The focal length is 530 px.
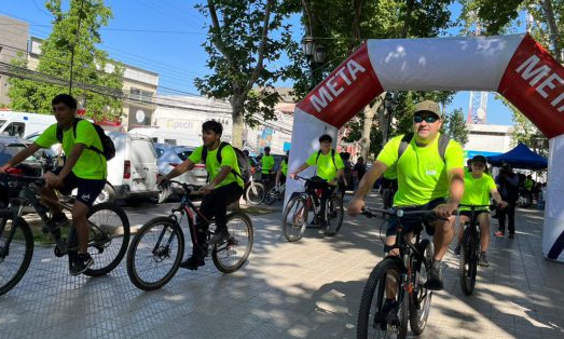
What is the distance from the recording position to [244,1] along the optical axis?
14018 millimetres

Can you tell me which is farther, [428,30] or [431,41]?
[428,30]

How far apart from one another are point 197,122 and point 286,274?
56.4 metres

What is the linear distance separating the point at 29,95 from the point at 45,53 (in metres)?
2.64

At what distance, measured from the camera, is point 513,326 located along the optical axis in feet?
17.2

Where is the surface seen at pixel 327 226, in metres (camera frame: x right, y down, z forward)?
(0.88, 1.09, 10.19)

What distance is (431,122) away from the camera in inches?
164

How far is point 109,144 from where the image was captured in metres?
5.61

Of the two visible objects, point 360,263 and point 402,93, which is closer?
point 360,263

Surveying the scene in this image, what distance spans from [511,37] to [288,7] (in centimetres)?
907

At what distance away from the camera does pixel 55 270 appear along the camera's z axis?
19.6 ft

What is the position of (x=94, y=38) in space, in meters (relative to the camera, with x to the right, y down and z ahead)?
(-10.85, -7.58, 30.82)

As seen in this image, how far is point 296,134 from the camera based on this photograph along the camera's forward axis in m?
11.1

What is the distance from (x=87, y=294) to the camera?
520 centimetres

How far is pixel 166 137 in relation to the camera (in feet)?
107

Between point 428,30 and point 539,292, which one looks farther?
point 428,30

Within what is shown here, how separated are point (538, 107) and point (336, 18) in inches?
461

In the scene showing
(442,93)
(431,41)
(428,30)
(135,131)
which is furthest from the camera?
(442,93)

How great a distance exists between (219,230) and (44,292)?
6.27ft

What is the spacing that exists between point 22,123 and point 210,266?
17.8 metres

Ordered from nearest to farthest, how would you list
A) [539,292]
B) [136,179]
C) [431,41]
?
[539,292]
[431,41]
[136,179]

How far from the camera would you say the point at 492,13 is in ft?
38.3

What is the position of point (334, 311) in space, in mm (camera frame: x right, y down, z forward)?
(528, 1416, 5263)
